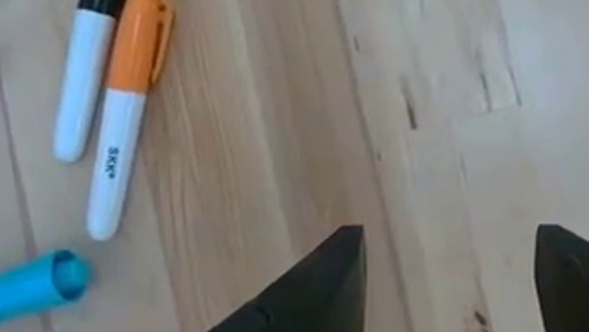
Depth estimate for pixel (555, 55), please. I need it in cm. 19.0 centimetres.
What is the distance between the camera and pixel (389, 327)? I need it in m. About 0.202 metres from the camera.
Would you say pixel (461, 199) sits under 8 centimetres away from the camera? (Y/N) N
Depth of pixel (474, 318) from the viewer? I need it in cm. Roughly 19.7 centimetres.
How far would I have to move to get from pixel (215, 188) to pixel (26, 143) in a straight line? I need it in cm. approx 6.8 centimetres
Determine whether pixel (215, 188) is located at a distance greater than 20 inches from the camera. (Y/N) N
